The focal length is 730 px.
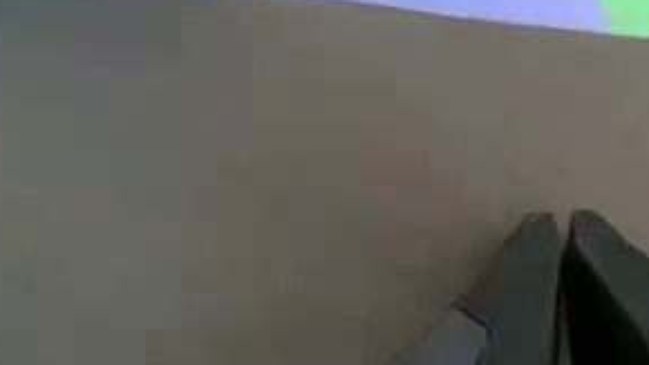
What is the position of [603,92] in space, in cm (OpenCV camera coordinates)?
(4.4, -1.4, 10.9)

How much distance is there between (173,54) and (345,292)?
0.04 m

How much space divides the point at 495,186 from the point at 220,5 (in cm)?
4.8

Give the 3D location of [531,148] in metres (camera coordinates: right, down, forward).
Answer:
(0.032, -0.005, 0.107)

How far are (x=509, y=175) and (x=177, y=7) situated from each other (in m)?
0.05

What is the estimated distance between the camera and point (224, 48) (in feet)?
0.35

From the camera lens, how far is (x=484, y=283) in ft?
0.26

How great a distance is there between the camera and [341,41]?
4.26 inches

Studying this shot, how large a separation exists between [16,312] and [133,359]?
0.02 metres

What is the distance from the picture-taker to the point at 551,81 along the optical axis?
0.359 feet

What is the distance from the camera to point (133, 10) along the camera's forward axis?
11.0cm

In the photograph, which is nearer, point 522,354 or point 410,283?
point 522,354

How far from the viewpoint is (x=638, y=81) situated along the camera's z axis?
0.11 m

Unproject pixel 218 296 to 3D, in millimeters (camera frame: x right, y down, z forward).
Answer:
(-13, 15, 102)

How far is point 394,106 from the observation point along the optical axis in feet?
0.35

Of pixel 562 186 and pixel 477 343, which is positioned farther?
pixel 562 186

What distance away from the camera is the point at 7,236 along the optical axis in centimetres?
10.4

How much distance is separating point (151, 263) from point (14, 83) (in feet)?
0.10

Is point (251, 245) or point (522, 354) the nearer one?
point (522, 354)

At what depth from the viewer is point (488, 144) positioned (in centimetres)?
10.7

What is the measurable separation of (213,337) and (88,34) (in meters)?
0.05
